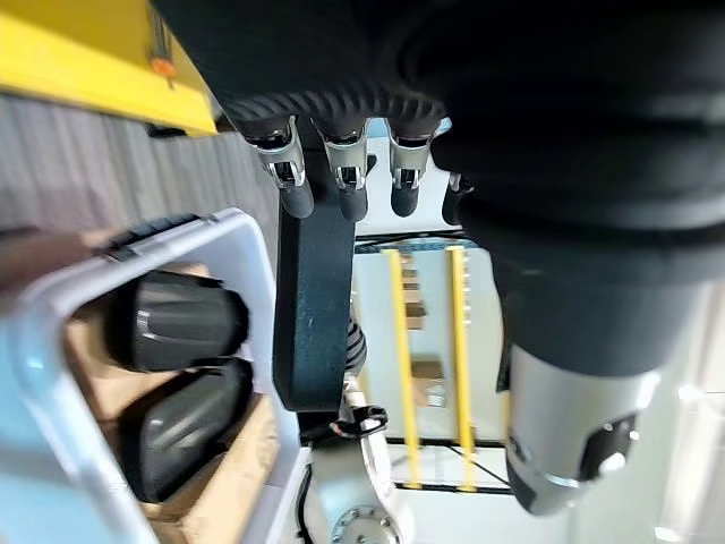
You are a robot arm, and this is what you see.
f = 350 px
The distance from the camera to point [65, 28] is 50.4 cm.
The z-distance from the camera to point [278, 119] is 10.0 cm.
Along the camera's viewing axis, point [579, 406] is 6.9 cm out.
In this image, point [99, 413] is behind point [139, 255] by roughly 6.2 cm.
Point [223, 375] is at a depth of 56.0 cm.
The range from the camera to point [591, 76] is 4.4 cm.
The distance of point [99, 413] from point [139, 255] is about 19.1 cm.
